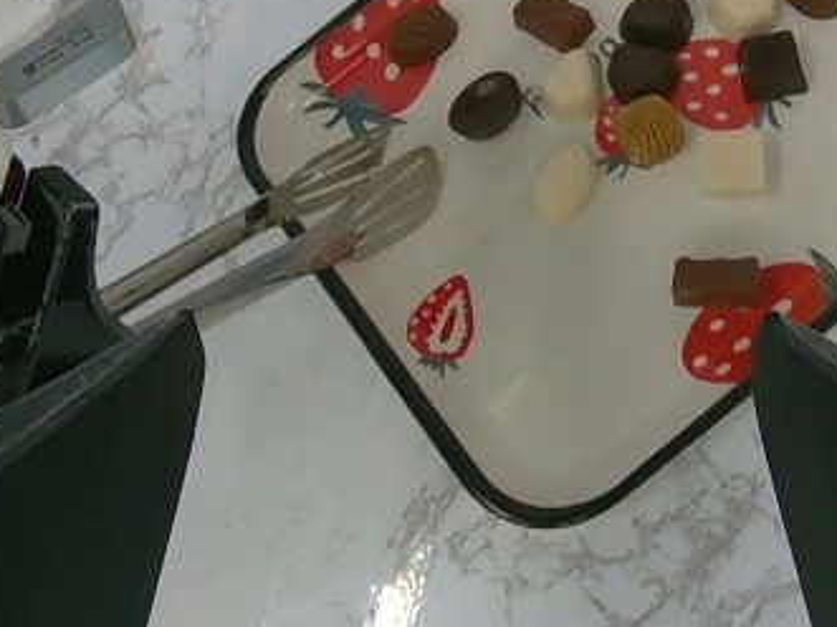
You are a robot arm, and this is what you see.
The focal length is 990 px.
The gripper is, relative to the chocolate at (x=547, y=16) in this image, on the left.
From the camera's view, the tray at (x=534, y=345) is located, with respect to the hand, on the right.
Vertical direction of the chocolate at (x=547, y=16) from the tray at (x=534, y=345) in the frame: up
